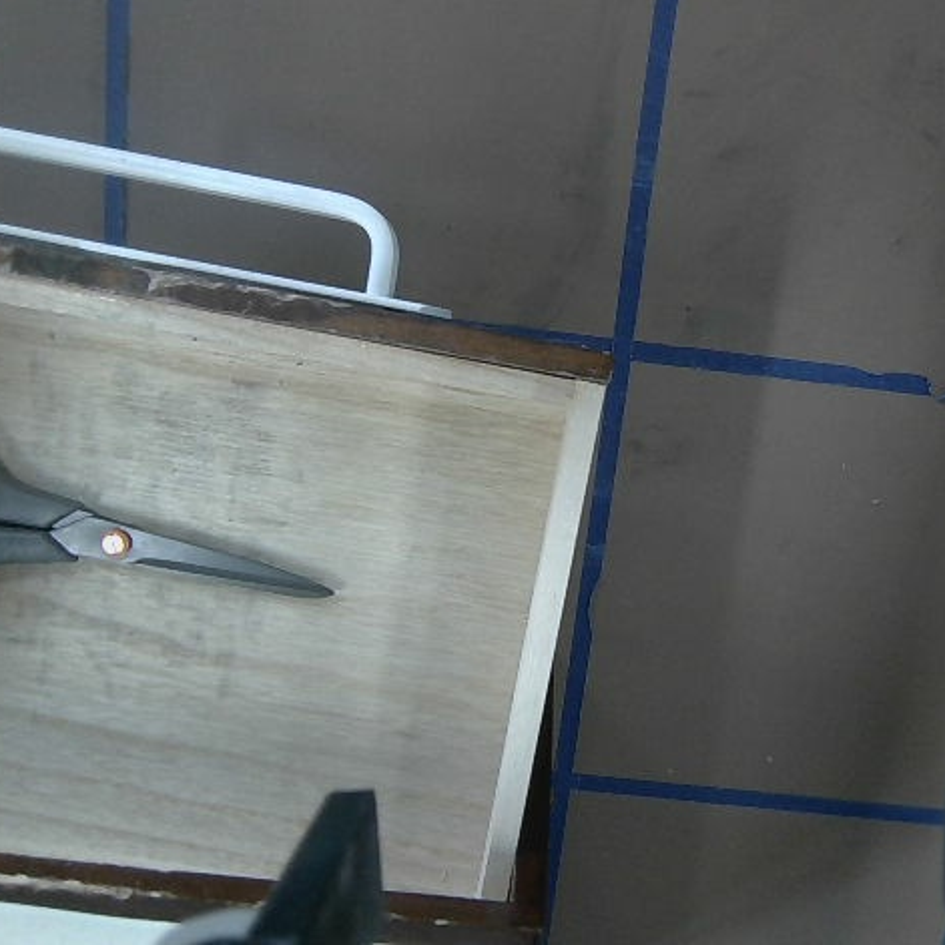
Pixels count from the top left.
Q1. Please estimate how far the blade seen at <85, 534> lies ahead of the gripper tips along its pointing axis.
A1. About 182 millimeters, forward only.

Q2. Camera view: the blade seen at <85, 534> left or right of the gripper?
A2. Easy: left.

